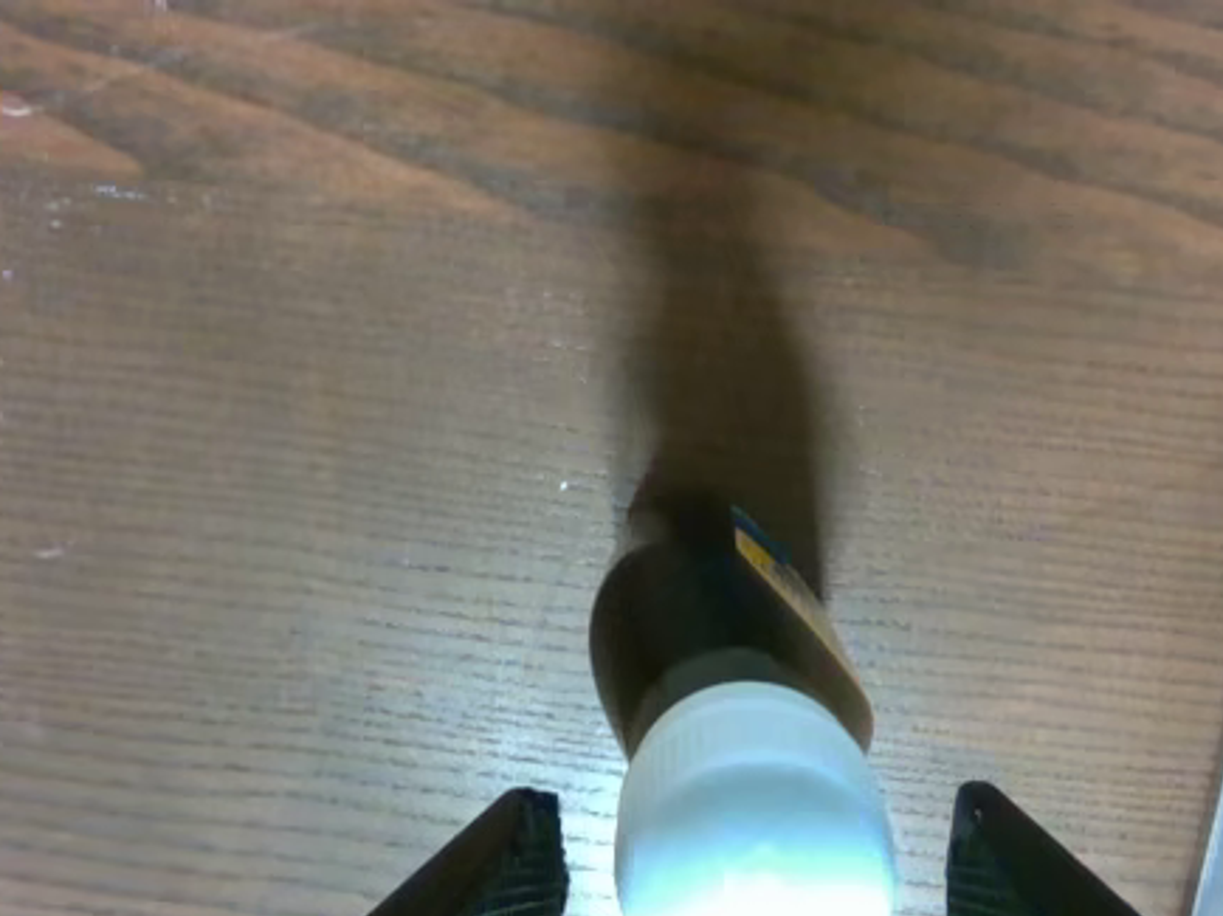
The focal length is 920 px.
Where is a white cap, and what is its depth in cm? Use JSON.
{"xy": [753, 815], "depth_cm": 9.1}
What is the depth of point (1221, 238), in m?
0.194
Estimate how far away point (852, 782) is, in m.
0.095
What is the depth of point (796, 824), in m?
0.091
